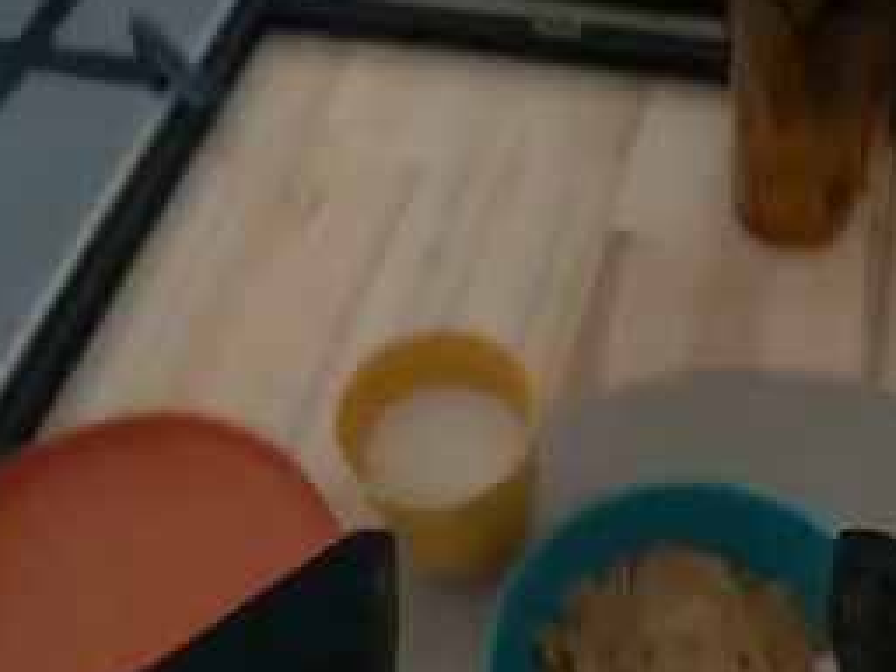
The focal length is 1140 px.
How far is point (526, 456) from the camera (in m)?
0.420
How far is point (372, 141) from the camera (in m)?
0.659
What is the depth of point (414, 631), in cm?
49.1
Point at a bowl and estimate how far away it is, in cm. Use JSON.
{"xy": [754, 530], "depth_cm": 44.4}
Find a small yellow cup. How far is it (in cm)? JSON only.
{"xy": [460, 537], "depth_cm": 43.9}
